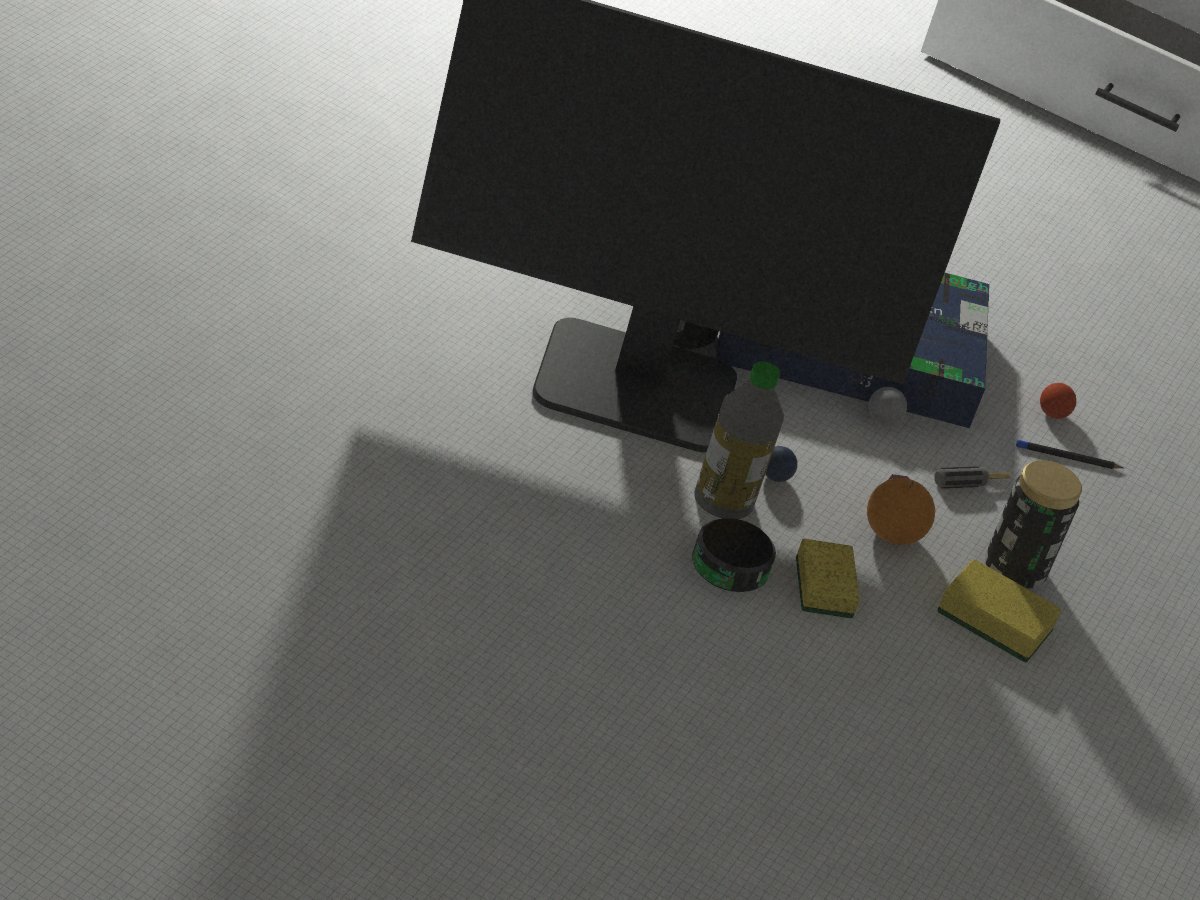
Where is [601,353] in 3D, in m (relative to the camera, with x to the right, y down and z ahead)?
(0.002, -0.110, 3.159)

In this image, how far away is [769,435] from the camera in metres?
2.93

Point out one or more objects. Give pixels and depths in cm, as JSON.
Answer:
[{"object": "ball", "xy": [1058, 400], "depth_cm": 324.4}]

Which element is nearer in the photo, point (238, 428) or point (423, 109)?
point (238, 428)

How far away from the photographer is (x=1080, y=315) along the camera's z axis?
11.331ft

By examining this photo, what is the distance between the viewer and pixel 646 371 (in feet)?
10.28

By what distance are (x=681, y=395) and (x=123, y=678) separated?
0.80 metres

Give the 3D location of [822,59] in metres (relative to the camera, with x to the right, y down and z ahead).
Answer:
(0.306, -0.538, 3.798)

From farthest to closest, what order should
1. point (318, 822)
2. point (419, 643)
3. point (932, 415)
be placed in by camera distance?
point (932, 415), point (419, 643), point (318, 822)

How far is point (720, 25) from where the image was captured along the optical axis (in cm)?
380.8

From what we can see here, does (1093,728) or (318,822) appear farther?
(1093,728)

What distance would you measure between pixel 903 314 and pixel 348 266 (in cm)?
65.3

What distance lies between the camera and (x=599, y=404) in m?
3.09

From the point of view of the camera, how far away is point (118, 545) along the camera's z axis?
2.76m

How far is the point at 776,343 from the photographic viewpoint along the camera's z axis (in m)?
3.06

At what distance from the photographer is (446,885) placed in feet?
8.24

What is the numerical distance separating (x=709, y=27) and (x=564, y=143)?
2.943 ft

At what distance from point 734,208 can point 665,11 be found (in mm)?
906
